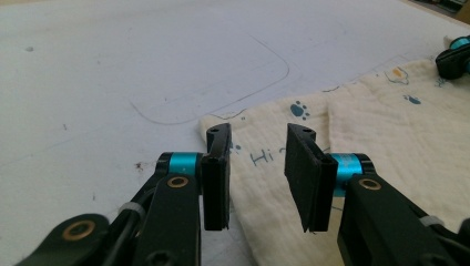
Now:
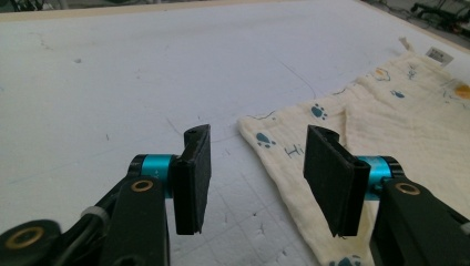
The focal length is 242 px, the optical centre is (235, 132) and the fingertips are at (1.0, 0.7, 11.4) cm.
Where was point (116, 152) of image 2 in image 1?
[76, 141]
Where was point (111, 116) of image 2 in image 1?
[69, 105]
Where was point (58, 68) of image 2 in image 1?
[6, 57]
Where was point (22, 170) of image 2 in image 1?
out of view
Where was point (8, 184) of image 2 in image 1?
out of view
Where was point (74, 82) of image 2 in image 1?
[26, 72]
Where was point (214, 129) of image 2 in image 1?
[182, 109]
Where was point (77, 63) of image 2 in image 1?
[28, 52]
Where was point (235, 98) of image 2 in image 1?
[205, 77]
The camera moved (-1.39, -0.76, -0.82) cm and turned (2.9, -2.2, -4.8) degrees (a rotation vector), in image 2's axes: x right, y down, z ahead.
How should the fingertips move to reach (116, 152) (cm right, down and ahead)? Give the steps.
In image 1: (76, 141)
Lens distortion: small
With the camera's turn undone = (76, 141) rotated by (-2.9, 2.2, 4.8) degrees = (88, 140)
Shift in x = 88 - 116 = -28 px
Pixels from centre = 88 - 235 = -147 px
Depth = (focal length * move right - pixels from centre * move ahead) / shift = (242 * (-1.39) - (-147) * (-0.82)) / (-28) = (-336.38 - 120.54) / (-28) = -456.92 / (-28) = 16.3 cm
Right of the camera = (x - centre x) * depth / focal length = (116 - 235) * 16.3 / 242 = -8.0 cm
Down from the camera = (y - centre y) * depth / focal length = (152 - 132) * 16.3 / 242 = 1.3 cm
Offset = (right, down, depth) - fingertips = (-8.0, 1.3, 16.3) - (1.0, 0.7, 11.4) = (-9.0, 0.6, 4.9) cm
Between the fingers? no
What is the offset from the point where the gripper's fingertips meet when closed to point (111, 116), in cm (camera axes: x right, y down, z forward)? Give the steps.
In image 1: (69, 105)
Lens distortion: small
With the camera's turn undone = (69, 105) rotated by (-2.9, 2.2, 4.8) degrees = (85, 105)
Shift in x = 85 - 111 = -26 px
Pixels from centre = 85 - 235 = -150 px
Depth = (focal length * move right - pixels from centre * move ahead) / shift = (242 * (-1.39) - (-150) * (-0.82)) / (-26) = (-336.38 - 123) / (-26) = -459.38 / (-26) = 17.7 cm
Right of the camera = (x - centre x) * depth / focal length = (111 - 235) * 17.7 / 242 = -9.1 cm
Down from the camera = (y - centre y) * depth / focal length = (116 - 132) * 17.7 / 242 = -1.2 cm
Offset = (right, down, depth) - fingertips = (-9.1, -1.2, 17.7) - (1.0, 0.7, 11.4) = (-10.1, -1.9, 6.3) cm
Between the fingers? no
